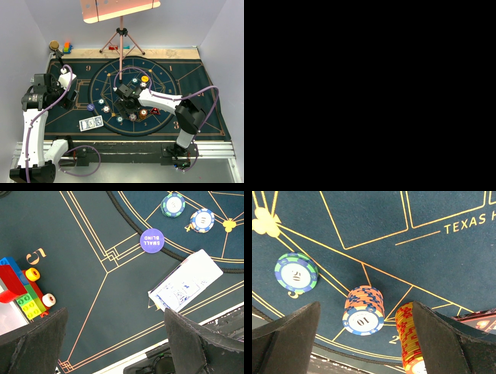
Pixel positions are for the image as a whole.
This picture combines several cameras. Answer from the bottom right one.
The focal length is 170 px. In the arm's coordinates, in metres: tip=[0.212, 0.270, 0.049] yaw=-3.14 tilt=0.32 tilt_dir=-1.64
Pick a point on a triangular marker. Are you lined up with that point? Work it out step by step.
Triangular marker: at (484, 318)
Spot straight below the gripper: (365, 311)
Offset right in the image ≈ 0.143 m
Offset up in the image ≈ -0.034 m
Image right, in the arm's axes = (cos(yaw), sin(yaw)) = (cos(-3.14), sin(-3.14)) = (-1.000, -0.002)
Image up, in the arm's axes = (-sin(yaw), cos(yaw)) = (0.002, -1.000)
Move = offset right · image right + offset up · image up = 0.143 · (-1.000, -0.002) + (-0.034) · (0.002, -1.000) = (-0.143, 0.034) m
New position = tip + move = (0.212, 0.270) + (-0.143, 0.034) = (0.069, 0.304) m
Distance to move = √((-0.143)² + 0.034²) = 0.147 m
Lined up (within 0.02 m)? 0.147 ≥ 0.02, so no
